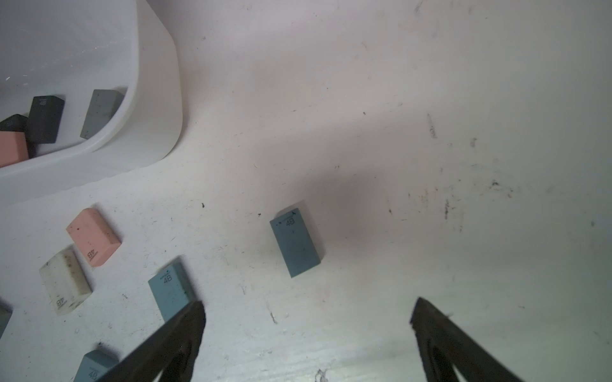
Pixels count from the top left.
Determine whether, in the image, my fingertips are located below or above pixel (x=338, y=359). Above
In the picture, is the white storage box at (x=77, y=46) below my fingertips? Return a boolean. False
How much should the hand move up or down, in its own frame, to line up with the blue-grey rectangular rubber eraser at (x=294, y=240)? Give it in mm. 20 down
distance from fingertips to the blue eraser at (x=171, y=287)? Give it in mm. 135
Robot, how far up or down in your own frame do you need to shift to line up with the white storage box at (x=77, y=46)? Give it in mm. 112 up
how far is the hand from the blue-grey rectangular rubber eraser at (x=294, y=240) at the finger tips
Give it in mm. 73
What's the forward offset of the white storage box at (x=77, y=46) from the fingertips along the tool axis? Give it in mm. 197
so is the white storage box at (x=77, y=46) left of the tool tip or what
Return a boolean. True
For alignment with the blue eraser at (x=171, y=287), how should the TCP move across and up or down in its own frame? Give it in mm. 110 left and 54 down
